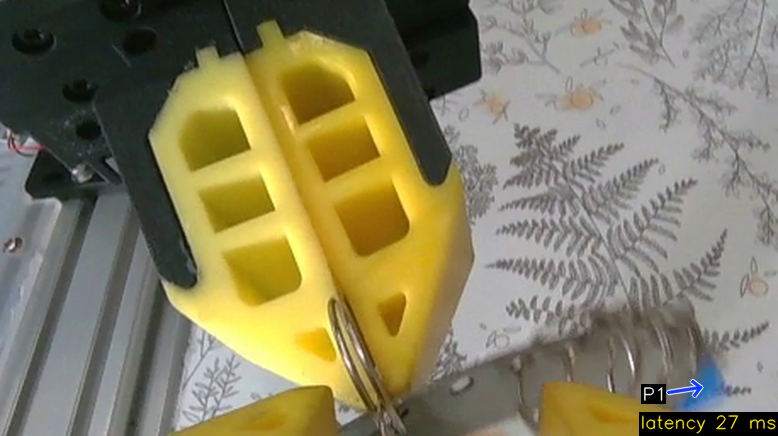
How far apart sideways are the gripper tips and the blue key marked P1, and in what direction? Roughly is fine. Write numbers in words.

Right: ten centimetres

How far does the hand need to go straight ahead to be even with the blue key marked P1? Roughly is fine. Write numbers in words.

Eleven centimetres

